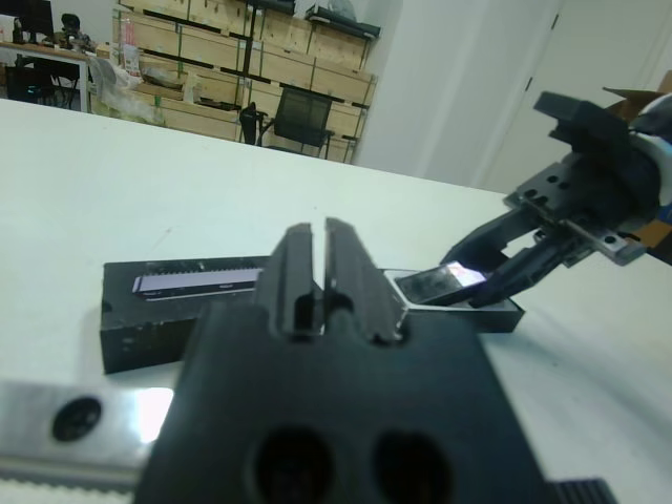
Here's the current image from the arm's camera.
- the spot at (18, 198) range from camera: 0.9 ft
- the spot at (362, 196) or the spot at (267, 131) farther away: the spot at (267, 131)
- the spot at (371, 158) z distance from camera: 6.9 ft
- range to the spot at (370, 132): 6.6 ft
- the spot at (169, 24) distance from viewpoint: 5.6 ft
